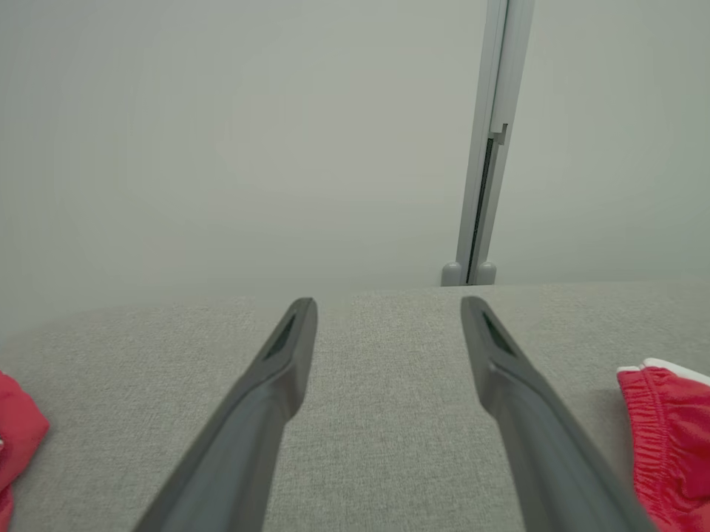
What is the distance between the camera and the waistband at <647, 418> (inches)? 7.0 in
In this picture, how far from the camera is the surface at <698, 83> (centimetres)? 55.7 cm
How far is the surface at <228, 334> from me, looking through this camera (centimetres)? 33.6 cm
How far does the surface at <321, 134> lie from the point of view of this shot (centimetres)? 61.4 cm
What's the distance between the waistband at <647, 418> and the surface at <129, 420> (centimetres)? 31.9 cm
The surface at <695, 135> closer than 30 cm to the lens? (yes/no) no
